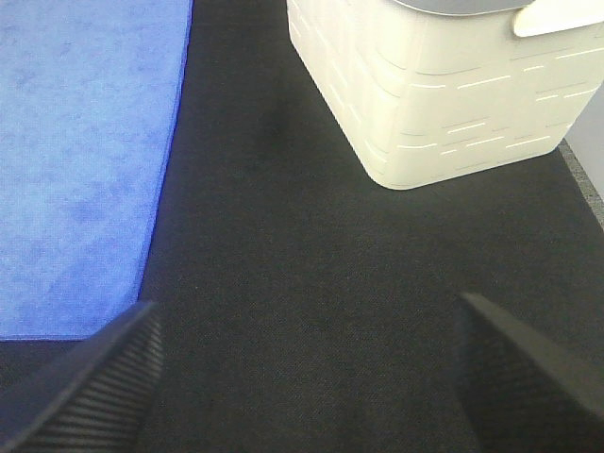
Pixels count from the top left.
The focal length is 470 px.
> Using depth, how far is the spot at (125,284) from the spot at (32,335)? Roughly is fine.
0.07 meters
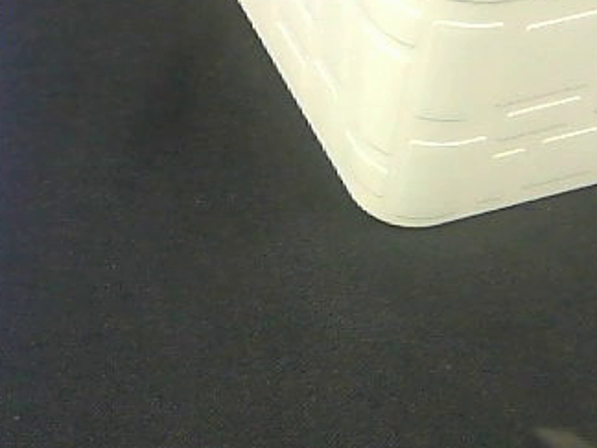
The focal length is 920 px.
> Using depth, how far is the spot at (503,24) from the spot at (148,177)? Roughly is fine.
0.19 meters
